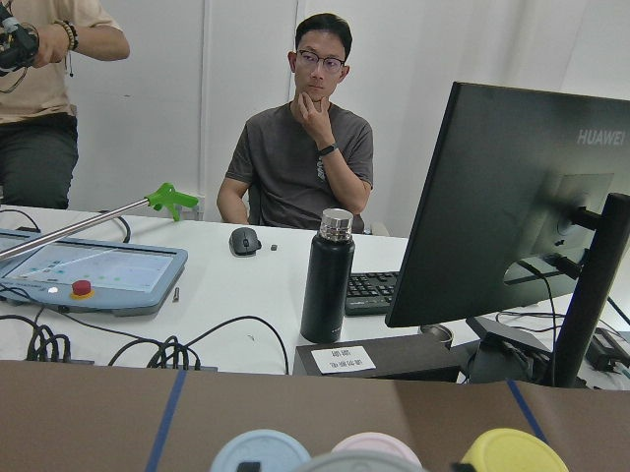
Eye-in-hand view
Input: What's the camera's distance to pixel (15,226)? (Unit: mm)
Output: around 1019 millimeters
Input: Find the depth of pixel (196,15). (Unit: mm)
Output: around 2083 millimeters
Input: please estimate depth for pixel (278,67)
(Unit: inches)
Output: around 86.7 inches
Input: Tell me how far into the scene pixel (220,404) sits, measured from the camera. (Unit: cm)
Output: around 48.5 centimeters
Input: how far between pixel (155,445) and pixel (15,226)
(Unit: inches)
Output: around 32.2 inches
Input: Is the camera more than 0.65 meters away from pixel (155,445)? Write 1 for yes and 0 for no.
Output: 0
